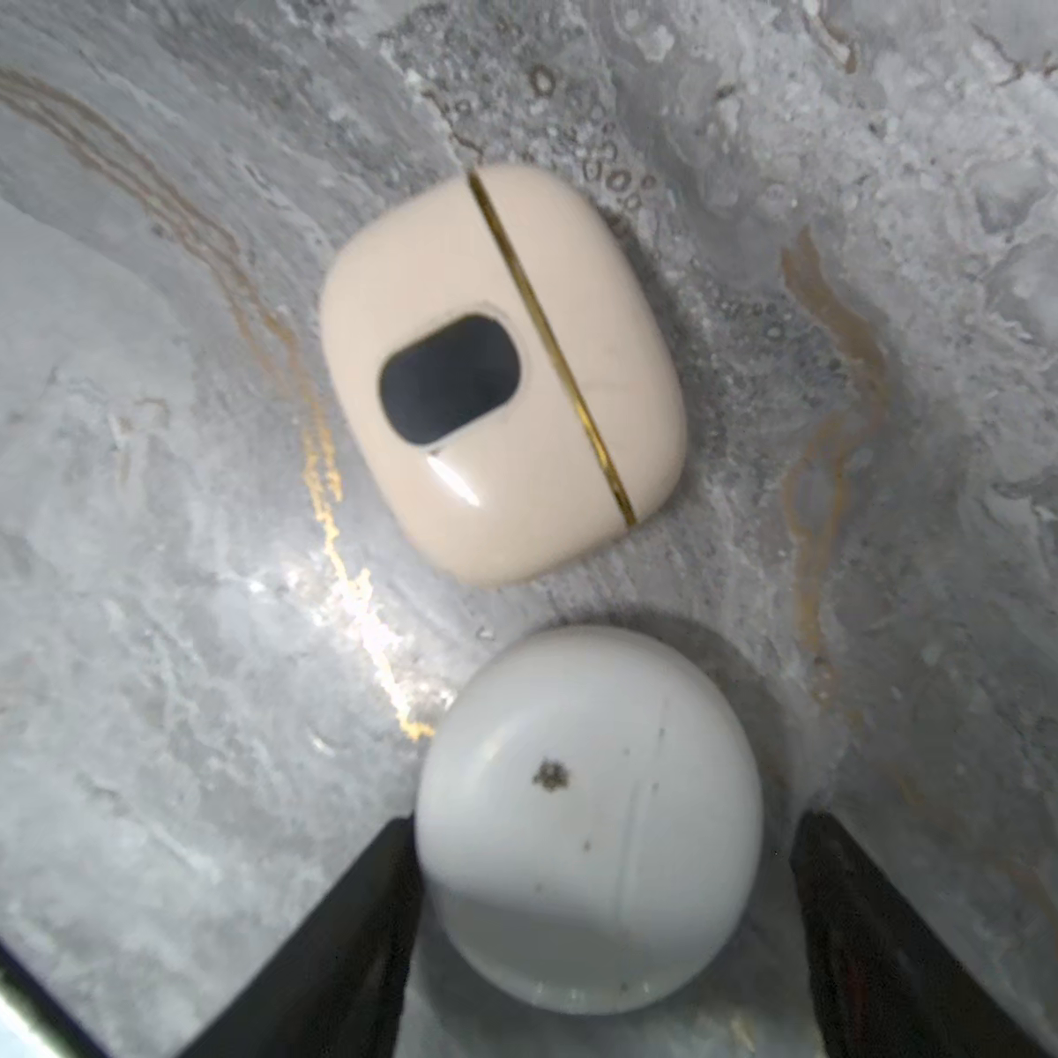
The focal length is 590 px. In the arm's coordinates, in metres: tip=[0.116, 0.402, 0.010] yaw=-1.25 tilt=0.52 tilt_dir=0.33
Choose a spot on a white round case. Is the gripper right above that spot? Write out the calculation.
White round case: pixel (590, 815)
Going straight down, the gripper lands at: (605, 851)
Error right in the picture ≈ -0.001 m
Error up in the picture ≈ 0.013 m
Picture right, in the arm's axes = (cos(yaw), sin(yaw)) = (cos(-1.25), sin(-1.25)) = (0.315, -0.949)
Picture up, in the arm's axes = (-sin(yaw), cos(yaw)) = (0.949, 0.315)
Move = error right × picture right + error up × picture up = -0.001 × (0.315, -0.949) + 0.013 × (0.949, 0.315) = (0.012, 0.005) m
Target = tip + move = (0.116, 0.402) + (0.012, 0.005) = (0.128, 0.407) m
Length of the move = √(0.012² + 0.005²) = 0.013 m
Lined up (within 0.02 m)? 0.013 < 0.02, so yes
